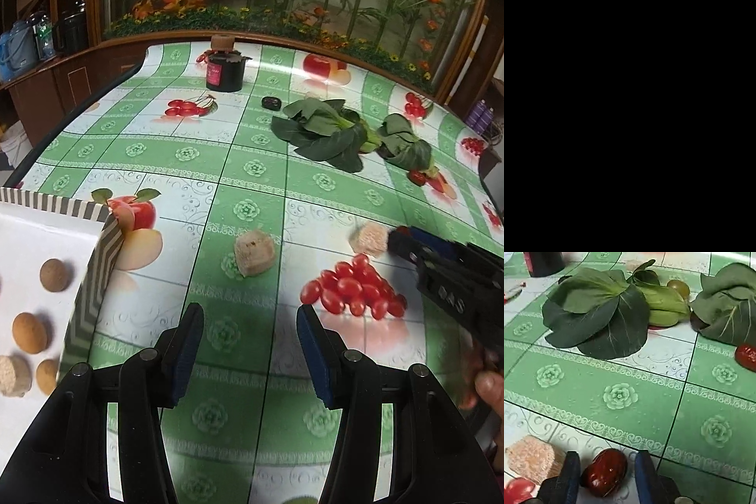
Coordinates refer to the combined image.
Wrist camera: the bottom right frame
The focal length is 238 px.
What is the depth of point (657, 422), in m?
0.14
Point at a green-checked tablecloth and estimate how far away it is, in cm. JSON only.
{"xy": [716, 430], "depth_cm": 13.6}
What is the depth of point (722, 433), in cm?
13.4
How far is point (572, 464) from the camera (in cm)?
10.7
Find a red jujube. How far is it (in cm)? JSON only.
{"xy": [604, 472], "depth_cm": 11.2}
